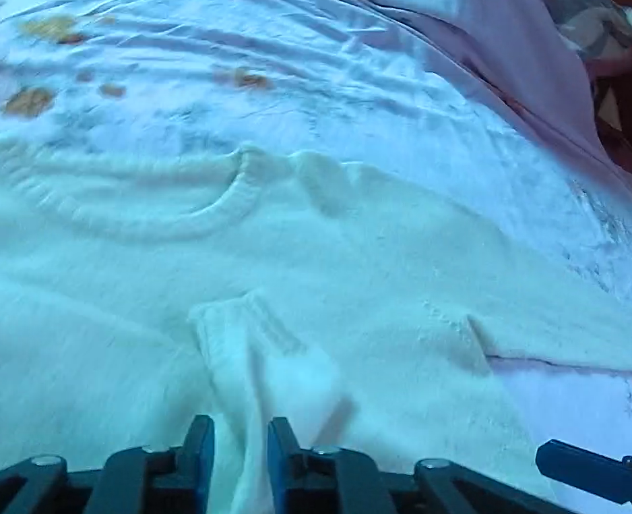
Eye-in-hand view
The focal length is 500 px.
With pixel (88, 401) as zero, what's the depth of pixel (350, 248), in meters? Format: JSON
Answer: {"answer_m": 0.145}
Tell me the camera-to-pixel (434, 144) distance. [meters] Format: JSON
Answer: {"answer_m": 0.516}
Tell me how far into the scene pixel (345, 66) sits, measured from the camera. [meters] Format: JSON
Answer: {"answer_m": 0.572}
